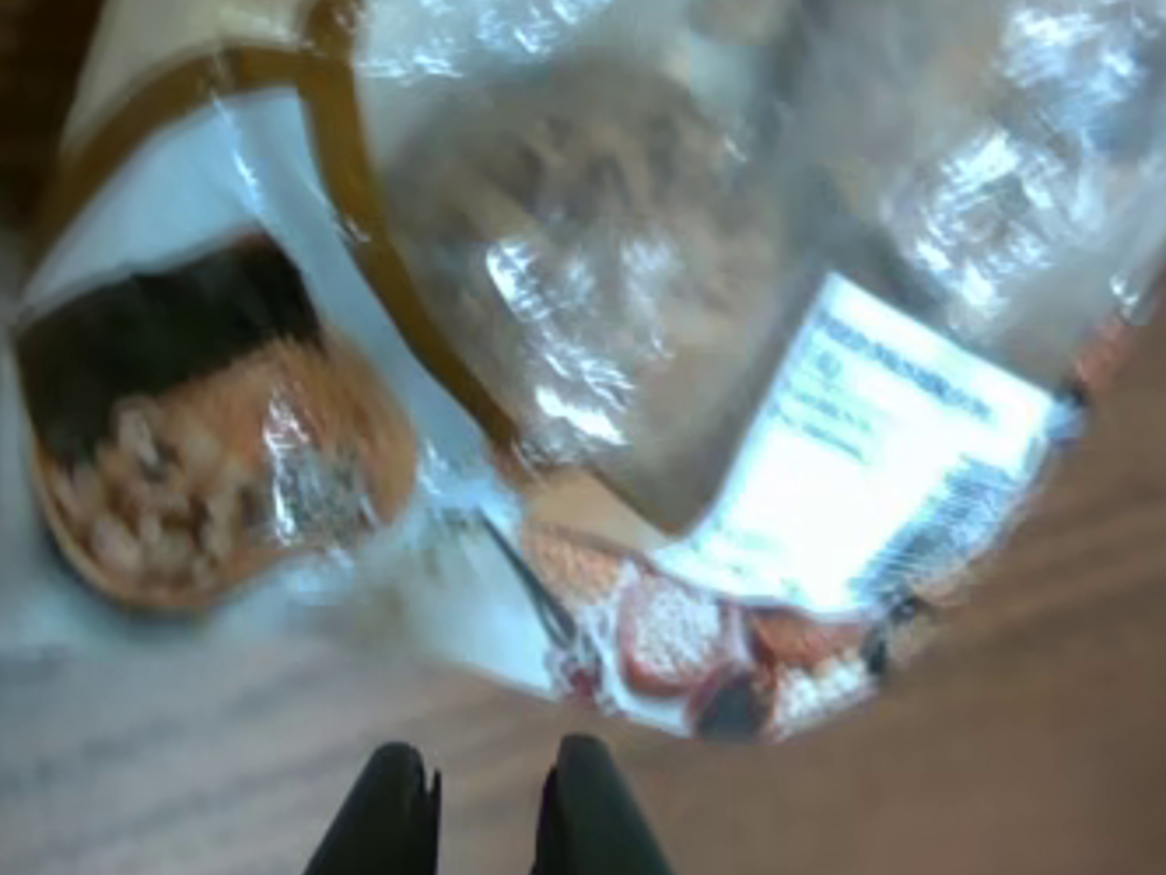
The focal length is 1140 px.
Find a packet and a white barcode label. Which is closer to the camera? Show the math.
Packet: pixel (663, 92), depth ≈ 10.8 cm
White barcode label: pixel (898, 442), depth ≈ 13.5 cm
Depths: 10.8 < 13.5
Answer: packet
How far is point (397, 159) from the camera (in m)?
0.100
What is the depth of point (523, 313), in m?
0.109
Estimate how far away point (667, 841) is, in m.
0.205
